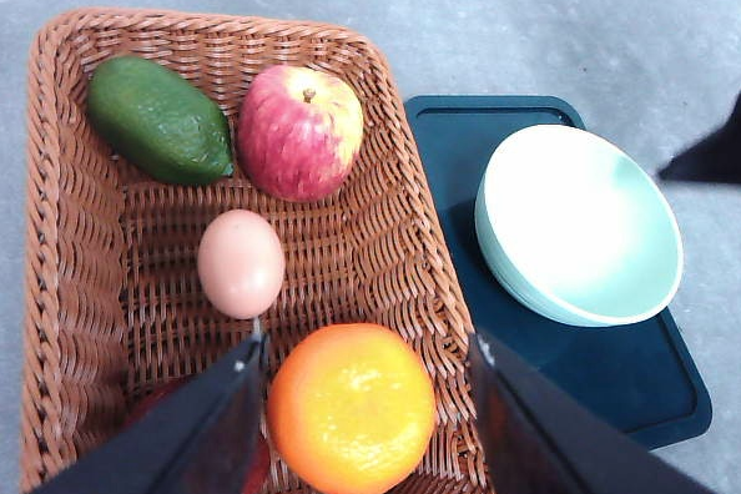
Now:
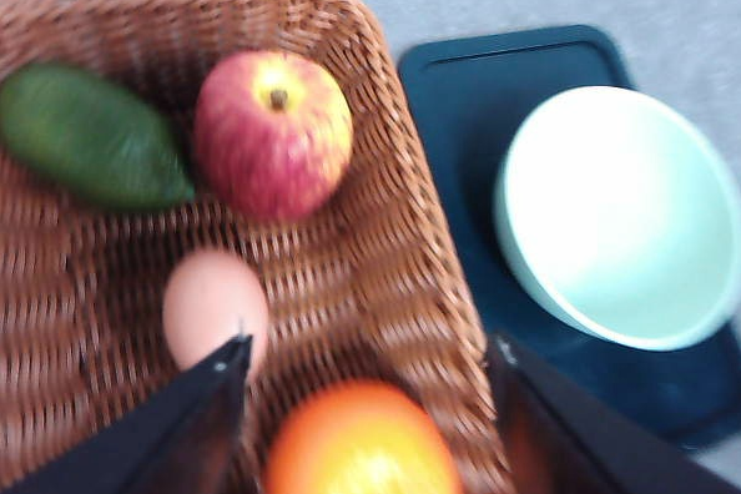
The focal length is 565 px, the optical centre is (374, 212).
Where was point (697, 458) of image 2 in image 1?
[661, 459]
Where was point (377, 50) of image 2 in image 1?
[385, 78]
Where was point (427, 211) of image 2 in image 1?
[420, 194]
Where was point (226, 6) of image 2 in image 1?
[270, 37]
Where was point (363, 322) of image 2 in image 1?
[360, 295]
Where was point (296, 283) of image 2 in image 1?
[305, 258]
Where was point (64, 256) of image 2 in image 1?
[119, 211]
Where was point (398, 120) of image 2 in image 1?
[399, 127]
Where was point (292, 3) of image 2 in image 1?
[320, 40]
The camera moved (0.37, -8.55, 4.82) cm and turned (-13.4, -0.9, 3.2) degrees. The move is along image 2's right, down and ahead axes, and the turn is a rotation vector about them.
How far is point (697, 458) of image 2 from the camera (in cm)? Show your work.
In image 1: (661, 459)
Lens distortion: small
With the camera's turn undone = (661, 459) rotated by (13.4, 0.9, -3.2) degrees = (662, 300)
Disparity in y = 300 - 458 = -158 px
Pixels from centre = 300 - 212 = 88 px
Depth = (focal length * move down - pixels from centre * move ahead) / disparity = (565 * (-8.55) - 88 * 4.82) / (-158) = (-4830.75 - 424.16) / (-158) = -5254.91 / (-158) = 33.3 cm
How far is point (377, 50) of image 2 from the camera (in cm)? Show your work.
In image 1: (385, 78)
Lens distortion: small
With the camera's turn undone = (385, 78) rotated by (13.4, 0.9, -3.2) degrees = (383, -73)
Disparity in y = -73 - 50 = -123 px
Pixels from centre = -73 - 212 = -285 px
Depth = (focal length * move down - pixels from centre * move ahead) / disparity = (565 * (-8.55) - (-285) * 4.82) / (-123) = (-4830.75 - (-1373.7)) / (-123) = -3457.05 / (-123) = 28.1 cm
